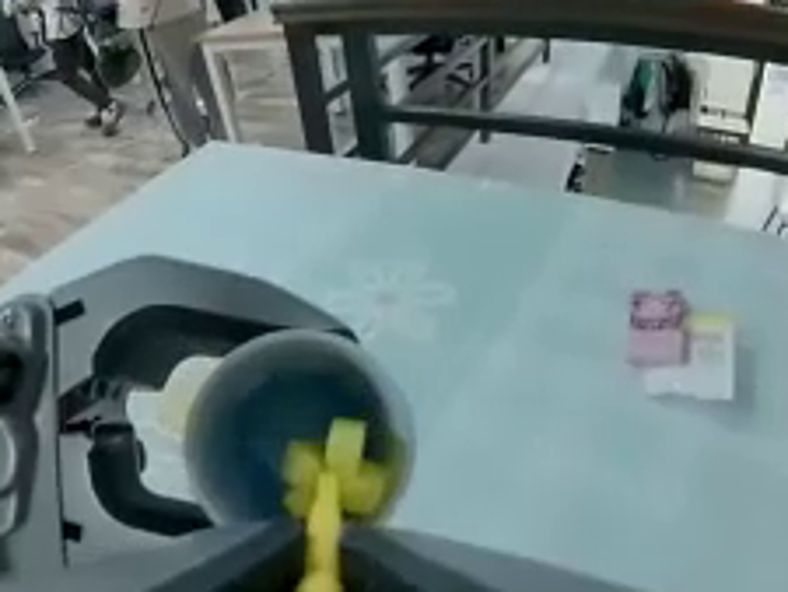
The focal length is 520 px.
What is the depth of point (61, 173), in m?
3.062
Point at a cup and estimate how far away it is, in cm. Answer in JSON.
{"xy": [278, 390], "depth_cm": 18.2}
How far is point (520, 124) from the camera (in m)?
0.913
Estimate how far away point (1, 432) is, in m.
0.149
